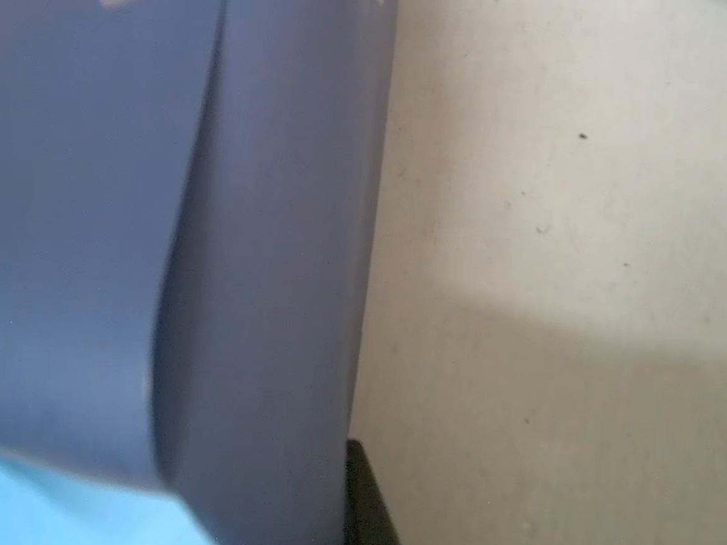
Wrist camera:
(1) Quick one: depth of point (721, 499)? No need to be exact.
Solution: 4 inches.
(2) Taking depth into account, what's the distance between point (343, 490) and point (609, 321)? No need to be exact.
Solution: My estimate is 3 inches.
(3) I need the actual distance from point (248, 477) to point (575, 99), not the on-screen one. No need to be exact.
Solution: Around 4 inches.
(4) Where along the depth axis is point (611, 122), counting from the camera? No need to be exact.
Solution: Approximately 4 inches.
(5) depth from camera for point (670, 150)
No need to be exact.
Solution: 4 inches.
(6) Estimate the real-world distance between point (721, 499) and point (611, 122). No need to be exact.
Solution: I'd say 3 inches.
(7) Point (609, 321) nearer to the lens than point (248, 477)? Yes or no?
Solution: no
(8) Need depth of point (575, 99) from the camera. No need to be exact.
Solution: Maybe 4 inches.
